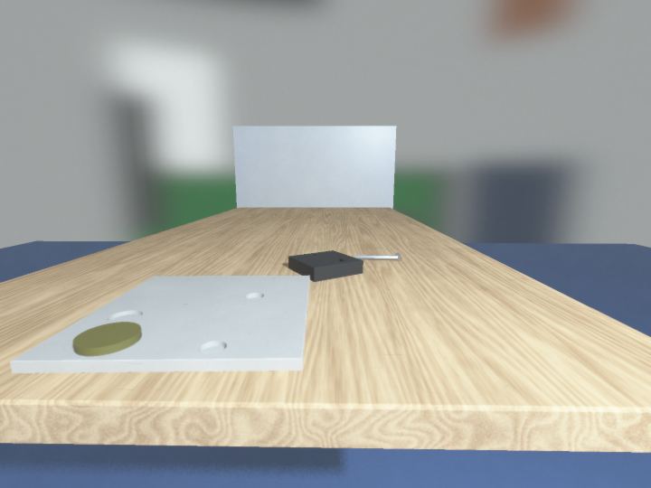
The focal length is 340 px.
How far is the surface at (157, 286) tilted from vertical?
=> About 90 degrees
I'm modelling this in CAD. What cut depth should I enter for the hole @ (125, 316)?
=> About 0.004 metres
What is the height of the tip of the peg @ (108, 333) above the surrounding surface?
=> About 0.006 metres
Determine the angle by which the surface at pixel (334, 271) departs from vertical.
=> About 0 degrees
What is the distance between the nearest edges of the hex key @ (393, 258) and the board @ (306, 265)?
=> About 0.037 metres
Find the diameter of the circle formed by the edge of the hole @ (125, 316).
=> About 0.027 metres
